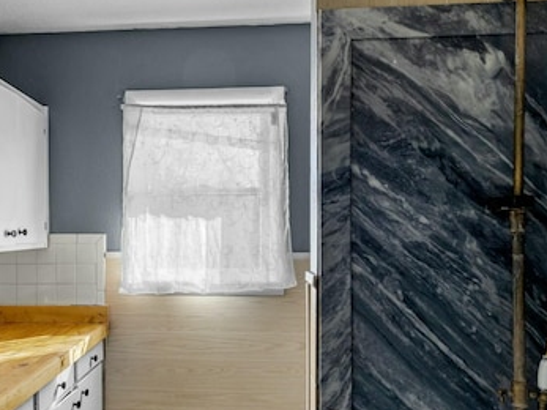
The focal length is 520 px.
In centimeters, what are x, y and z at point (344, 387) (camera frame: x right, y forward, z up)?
(17, 129, -45)

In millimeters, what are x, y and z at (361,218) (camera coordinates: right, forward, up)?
(208, 1318, -35)

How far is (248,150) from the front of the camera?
2803 mm

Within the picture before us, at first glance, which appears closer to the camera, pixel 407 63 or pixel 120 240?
pixel 407 63

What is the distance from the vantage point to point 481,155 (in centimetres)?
134

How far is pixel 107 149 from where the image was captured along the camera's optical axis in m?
2.85

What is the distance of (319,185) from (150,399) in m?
1.98

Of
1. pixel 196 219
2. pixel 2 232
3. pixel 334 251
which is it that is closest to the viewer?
pixel 334 251

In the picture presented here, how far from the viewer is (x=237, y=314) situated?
280 cm

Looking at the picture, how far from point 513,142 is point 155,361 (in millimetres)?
2123

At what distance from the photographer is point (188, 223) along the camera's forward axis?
2.75 meters

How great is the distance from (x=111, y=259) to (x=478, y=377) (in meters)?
2.05

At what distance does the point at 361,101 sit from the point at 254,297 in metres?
1.69

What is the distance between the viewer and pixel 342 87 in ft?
4.31

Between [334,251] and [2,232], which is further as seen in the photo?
[2,232]

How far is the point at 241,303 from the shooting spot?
110 inches

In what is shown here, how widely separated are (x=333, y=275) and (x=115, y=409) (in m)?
2.00

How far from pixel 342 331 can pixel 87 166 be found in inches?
79.9

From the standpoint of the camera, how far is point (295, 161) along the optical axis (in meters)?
2.88

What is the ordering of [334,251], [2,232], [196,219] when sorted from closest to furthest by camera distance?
[334,251] < [2,232] < [196,219]

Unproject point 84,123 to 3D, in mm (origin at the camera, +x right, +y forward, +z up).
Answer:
(-1067, 2855, 457)

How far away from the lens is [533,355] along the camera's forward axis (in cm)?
131
